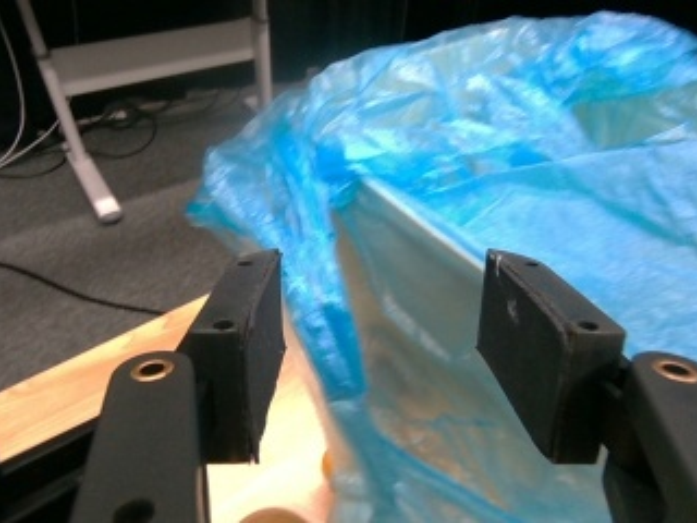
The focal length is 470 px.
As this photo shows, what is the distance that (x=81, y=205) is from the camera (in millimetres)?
1497

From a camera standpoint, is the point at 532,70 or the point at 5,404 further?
the point at 5,404

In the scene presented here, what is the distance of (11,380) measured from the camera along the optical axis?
1.05m

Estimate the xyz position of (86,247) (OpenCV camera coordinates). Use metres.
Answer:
(-0.773, -0.042, 1.368)

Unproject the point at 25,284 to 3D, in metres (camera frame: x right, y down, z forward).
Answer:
(-0.876, 0.062, 1.250)

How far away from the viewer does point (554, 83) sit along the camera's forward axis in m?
0.19

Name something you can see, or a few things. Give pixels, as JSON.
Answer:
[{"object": "bag", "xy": [580, 164]}]

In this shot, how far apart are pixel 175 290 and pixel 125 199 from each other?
46.5cm

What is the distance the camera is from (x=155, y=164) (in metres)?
1.69

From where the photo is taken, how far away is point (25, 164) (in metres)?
1.62

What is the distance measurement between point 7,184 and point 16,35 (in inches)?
18.50

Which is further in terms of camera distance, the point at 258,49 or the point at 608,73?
the point at 258,49

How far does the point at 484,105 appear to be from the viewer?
17.3 cm

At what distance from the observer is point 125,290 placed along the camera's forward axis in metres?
1.27

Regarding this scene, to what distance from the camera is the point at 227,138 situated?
1.85m

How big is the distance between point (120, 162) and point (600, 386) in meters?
1.86

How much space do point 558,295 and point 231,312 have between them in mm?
54

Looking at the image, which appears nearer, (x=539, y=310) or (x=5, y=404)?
(x=539, y=310)
